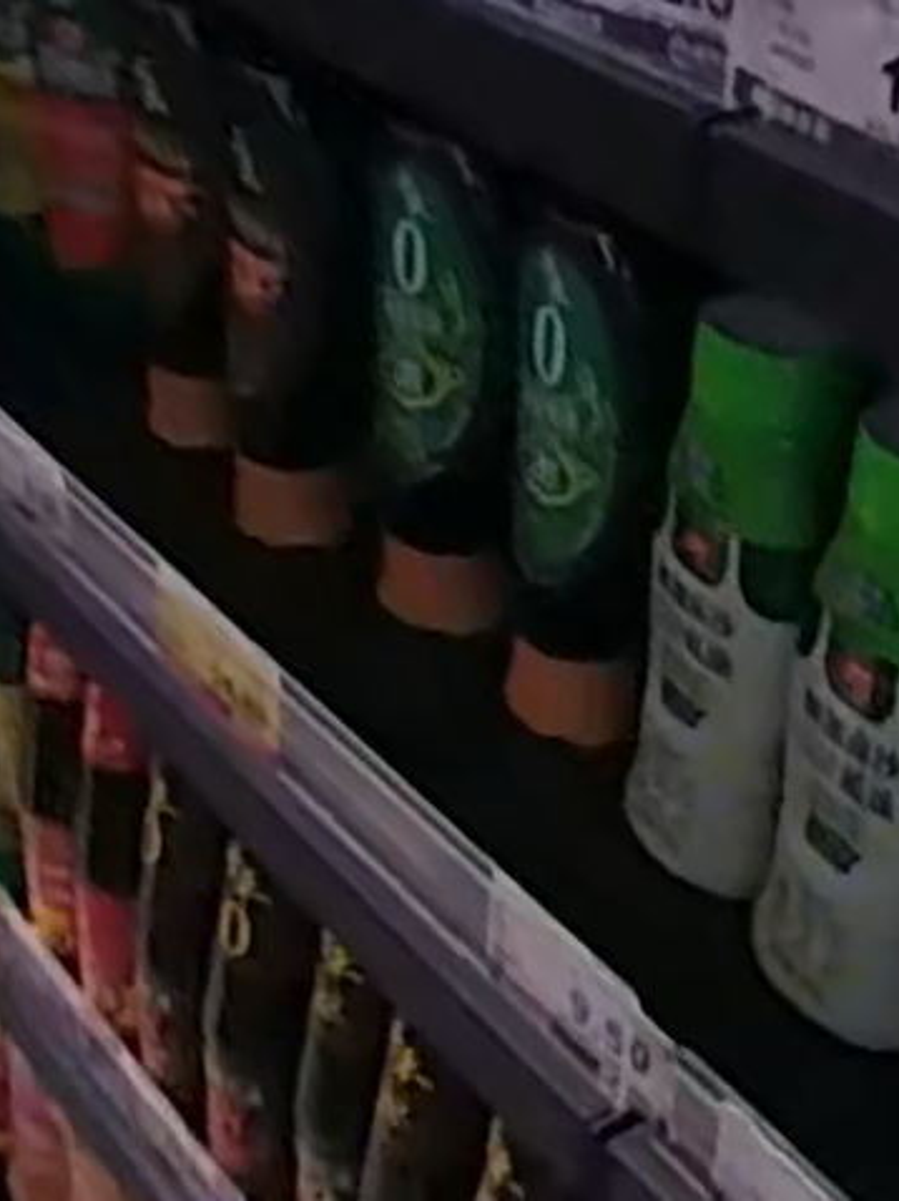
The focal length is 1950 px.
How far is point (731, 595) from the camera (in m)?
0.595
